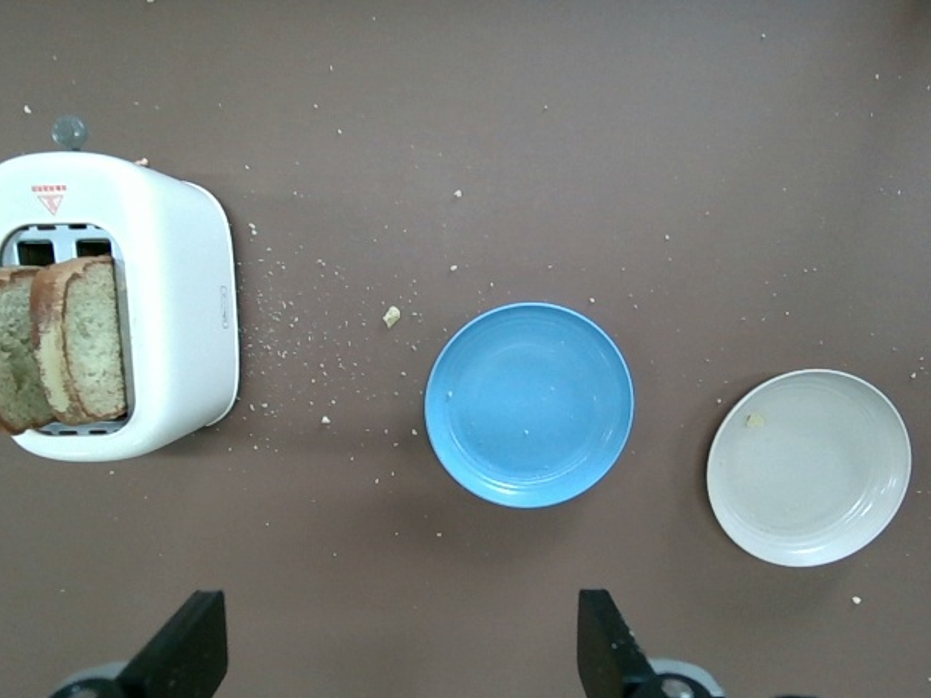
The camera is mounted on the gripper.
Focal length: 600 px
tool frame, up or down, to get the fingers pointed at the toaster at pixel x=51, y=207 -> Move the gripper up.
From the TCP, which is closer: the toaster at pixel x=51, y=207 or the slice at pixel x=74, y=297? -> The slice is nearest.
